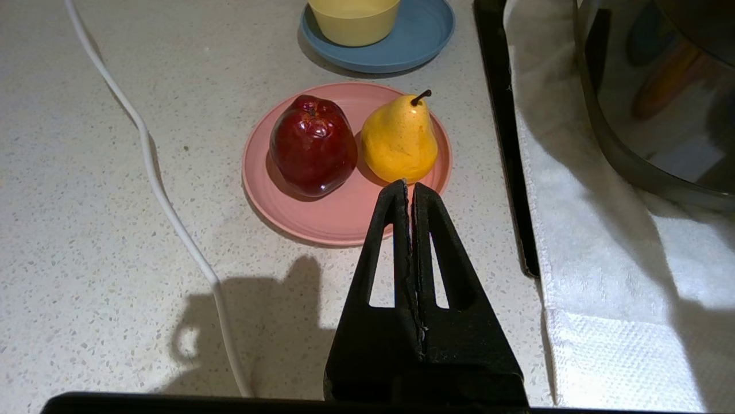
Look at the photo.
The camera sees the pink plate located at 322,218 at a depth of 323 millimeters.
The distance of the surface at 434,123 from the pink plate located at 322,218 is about 155 millimeters.
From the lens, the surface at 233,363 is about 262 millimeters away.
